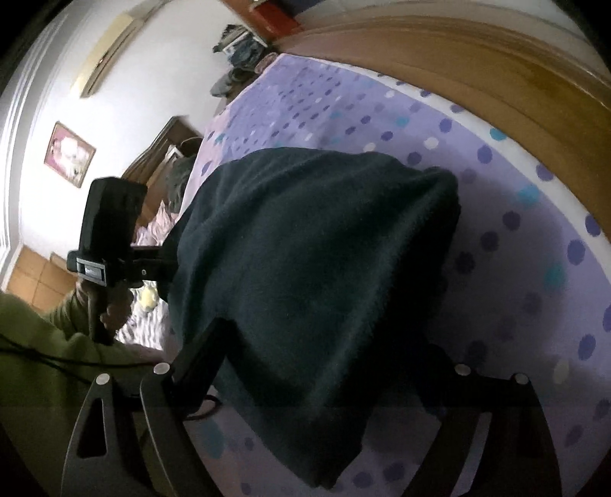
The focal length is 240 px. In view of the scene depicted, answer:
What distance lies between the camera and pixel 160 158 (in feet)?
5.45

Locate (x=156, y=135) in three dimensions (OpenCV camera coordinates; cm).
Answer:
(-133.0, -105.1, 152.9)

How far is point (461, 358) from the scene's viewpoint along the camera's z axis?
8.4 cm

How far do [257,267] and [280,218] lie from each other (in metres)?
0.03

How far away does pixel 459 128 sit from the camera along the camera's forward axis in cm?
12.7

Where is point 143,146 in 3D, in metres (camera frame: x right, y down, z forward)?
(-1.491, -0.976, 1.551)

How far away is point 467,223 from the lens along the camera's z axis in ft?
0.35

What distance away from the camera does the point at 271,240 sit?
4.26 inches

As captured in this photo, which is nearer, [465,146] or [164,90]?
[465,146]

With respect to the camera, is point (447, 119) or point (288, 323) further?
point (447, 119)

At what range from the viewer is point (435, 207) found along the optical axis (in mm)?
85

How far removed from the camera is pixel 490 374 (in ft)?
0.23

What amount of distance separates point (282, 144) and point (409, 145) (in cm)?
16.8

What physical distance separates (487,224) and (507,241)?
1.6 cm

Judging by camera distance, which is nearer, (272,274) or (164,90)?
(272,274)

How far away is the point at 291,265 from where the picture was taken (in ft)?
0.32

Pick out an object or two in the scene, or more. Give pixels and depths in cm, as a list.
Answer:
- lilac dotted bedsheet (497, 191): 9.8 cm
- dark teal fleece garment (313, 237): 9.5 cm

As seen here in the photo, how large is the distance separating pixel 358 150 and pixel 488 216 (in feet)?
0.40
